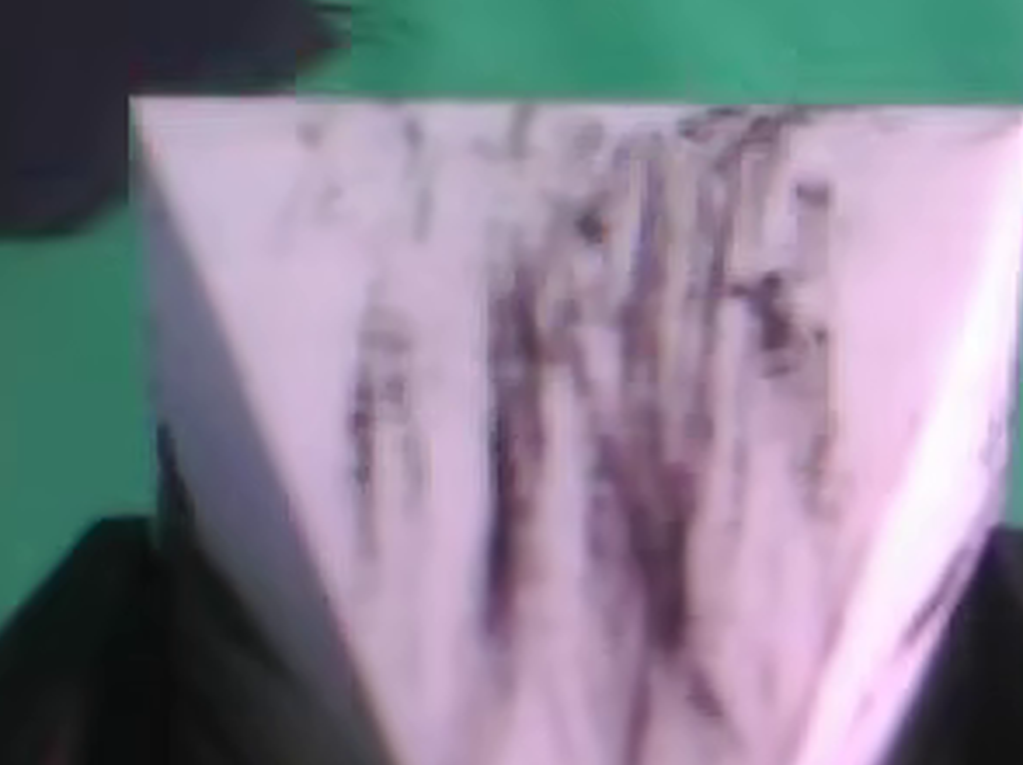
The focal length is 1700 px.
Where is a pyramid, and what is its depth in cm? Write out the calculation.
Location: (586, 422)
Edges: (176, 571), (965, 582)
Size in the image = sqrt((965 - 176)^2 + (582 - 571)^2) = 789 px
Real size: about 4.8 cm
Depth = focal length * real size / size in the image = 1700 * 4.8 / 789 = 10.3 cm
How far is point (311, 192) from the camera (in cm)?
9.8
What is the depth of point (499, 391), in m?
0.10
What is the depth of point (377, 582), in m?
0.09
